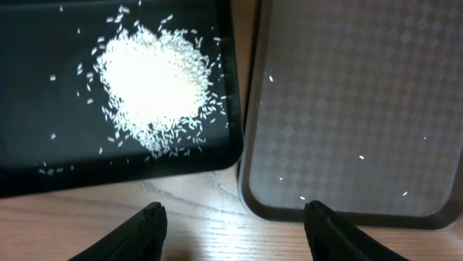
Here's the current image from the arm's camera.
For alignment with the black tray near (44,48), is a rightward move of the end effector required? No
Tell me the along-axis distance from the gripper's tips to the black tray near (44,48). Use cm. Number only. 17.2
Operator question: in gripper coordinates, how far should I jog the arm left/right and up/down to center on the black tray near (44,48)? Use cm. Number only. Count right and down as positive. [-18.7, -4.4]
